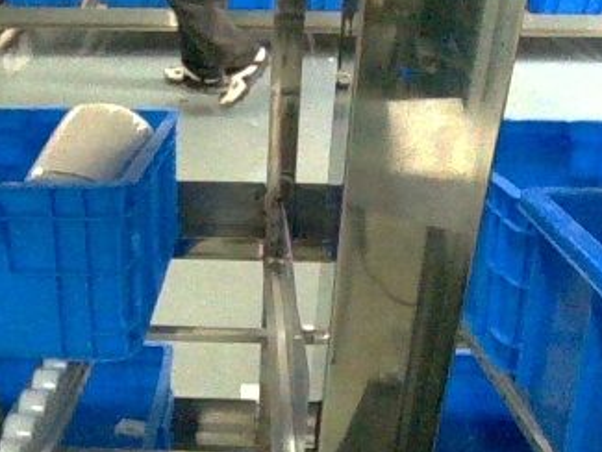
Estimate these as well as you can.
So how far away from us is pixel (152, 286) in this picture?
73.5cm
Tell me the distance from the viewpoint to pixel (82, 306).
62.5cm
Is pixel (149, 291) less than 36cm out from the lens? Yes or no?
No
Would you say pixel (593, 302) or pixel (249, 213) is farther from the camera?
Pixel (249, 213)
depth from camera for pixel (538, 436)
57.5cm
